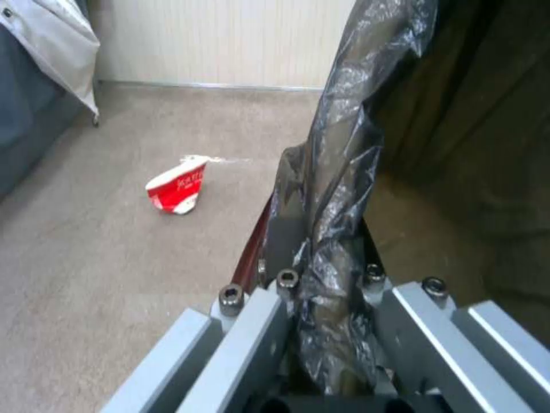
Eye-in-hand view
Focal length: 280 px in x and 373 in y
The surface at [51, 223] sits 0.629 meters from the camera.
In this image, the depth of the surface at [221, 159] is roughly 0.844 meters.
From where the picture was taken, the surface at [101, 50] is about 1.048 meters away.
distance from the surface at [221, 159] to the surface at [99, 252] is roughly 0.376 meters
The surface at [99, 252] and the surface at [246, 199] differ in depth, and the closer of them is the surface at [99, 252].
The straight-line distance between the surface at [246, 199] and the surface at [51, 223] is 0.446 meters.
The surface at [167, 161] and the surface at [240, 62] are 0.491 meters apart.
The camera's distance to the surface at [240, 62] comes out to 1.127 meters.
